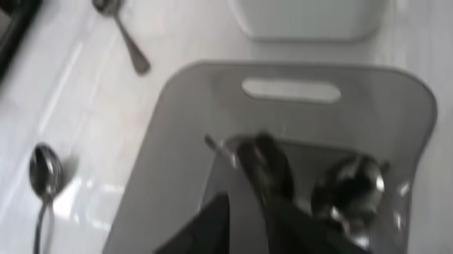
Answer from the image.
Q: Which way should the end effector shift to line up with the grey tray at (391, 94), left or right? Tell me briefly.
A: The answer is right.
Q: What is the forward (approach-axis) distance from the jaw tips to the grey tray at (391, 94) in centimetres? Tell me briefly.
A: The grey tray at (391, 94): 4.3 centimeters.
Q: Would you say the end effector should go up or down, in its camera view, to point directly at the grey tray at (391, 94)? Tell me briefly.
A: Looks like up.
